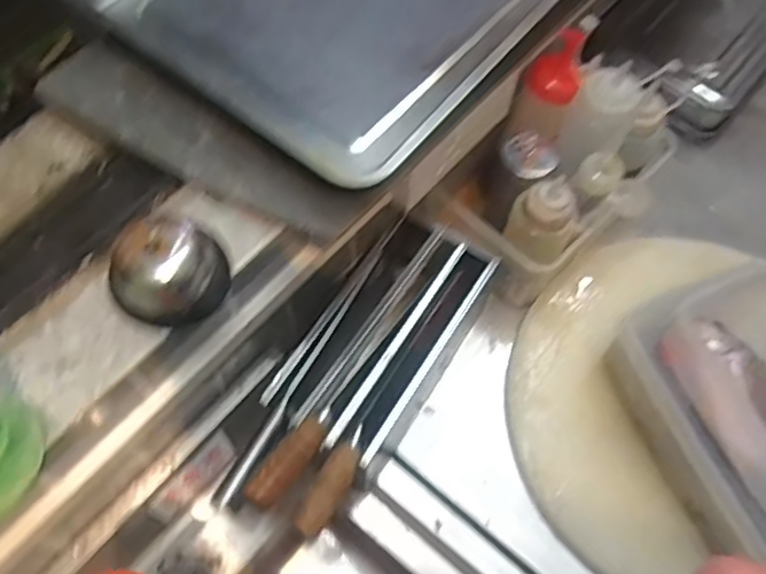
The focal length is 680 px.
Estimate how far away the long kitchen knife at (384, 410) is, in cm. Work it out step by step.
Edge pixels: (473, 255), (300, 528)
True span across the line of sight ≈ 31.3 cm
Apparent span = √((473 − 300)² + (528 − 255)²) = 323 px
Distance from the camera = focal length × true span ÷ apparent span = 680 × 31.3 ÷ 323 = 65.9 cm
